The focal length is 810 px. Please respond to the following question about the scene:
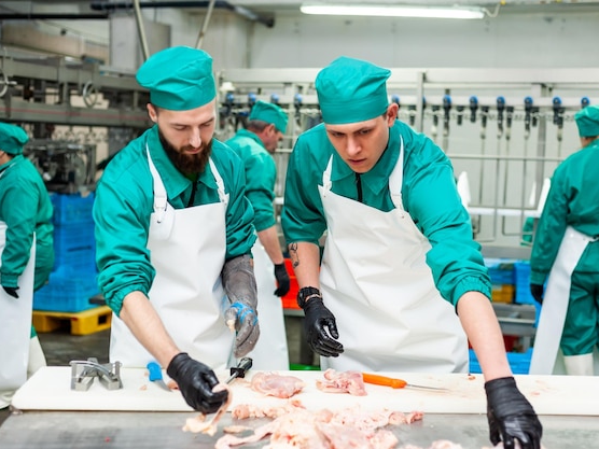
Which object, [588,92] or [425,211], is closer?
[425,211]

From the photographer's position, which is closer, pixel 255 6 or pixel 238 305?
pixel 238 305

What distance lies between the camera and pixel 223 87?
6.52 meters

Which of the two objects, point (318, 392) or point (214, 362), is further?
point (214, 362)

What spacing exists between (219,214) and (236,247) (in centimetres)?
17

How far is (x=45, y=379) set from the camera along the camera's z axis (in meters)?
2.40

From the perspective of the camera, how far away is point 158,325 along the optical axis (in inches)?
87.3

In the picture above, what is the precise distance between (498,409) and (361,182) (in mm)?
1082

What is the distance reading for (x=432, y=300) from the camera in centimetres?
294

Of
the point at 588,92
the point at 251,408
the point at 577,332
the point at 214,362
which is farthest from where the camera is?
the point at 588,92

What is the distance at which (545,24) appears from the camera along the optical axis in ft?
30.8

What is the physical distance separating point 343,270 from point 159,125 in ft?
2.87

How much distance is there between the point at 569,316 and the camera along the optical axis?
4941 mm

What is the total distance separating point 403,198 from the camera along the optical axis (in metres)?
2.73

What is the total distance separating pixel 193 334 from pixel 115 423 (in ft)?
2.12

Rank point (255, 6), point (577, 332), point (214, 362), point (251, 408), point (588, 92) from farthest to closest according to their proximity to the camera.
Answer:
point (255, 6), point (588, 92), point (577, 332), point (214, 362), point (251, 408)

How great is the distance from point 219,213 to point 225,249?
0.54ft

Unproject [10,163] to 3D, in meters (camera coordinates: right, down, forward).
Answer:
(-1.95, -0.41, 5.45)

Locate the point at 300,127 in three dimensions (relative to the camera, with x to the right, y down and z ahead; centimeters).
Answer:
(0, -77, 644)

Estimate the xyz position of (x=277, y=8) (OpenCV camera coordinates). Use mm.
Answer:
(-273, -2673, 9992)

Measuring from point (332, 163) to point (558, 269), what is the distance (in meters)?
2.59

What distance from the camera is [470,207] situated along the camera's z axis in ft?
19.9

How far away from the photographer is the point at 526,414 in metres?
1.90
